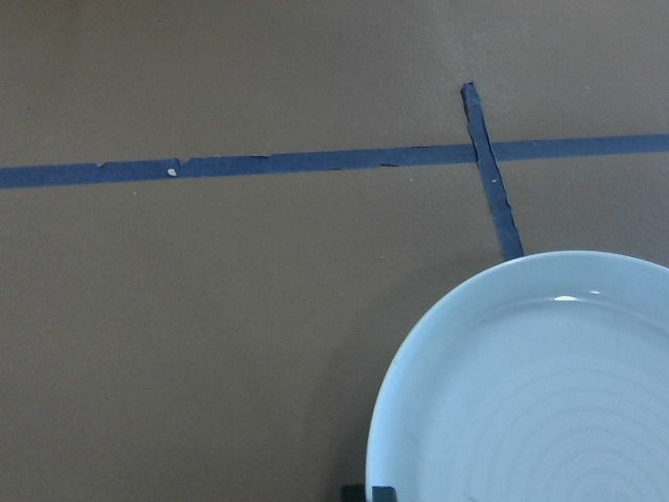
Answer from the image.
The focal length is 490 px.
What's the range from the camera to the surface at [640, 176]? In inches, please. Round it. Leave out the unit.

9

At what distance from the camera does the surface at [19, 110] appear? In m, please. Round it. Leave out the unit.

0.21

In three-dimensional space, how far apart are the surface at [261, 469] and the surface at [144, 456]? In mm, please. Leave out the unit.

40

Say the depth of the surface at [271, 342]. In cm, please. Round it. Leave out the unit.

18

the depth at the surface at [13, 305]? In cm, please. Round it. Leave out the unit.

18

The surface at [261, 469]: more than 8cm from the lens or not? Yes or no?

yes

